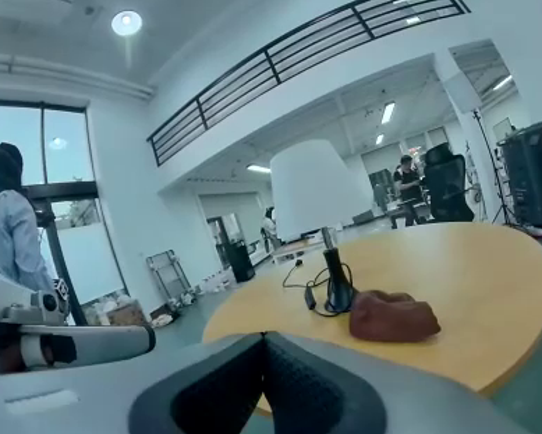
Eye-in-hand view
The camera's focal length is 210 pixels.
viewer distance to the spot at pixel (133, 148)	3.77 m.
estimated depth of the spot at pixel (177, 289)	3.56 m.
the spot at pixel (213, 69) depth from viewpoint	3.34 m.
spatial distance the spot at pixel (213, 69) to the spot at pixel (128, 84)	2.09 m.
estimated depth of the spot at pixel (262, 289)	0.75 m.
nearer to lens (the spot at pixel (287, 318) / the spot at pixel (128, 84))	The spot at pixel (287, 318).
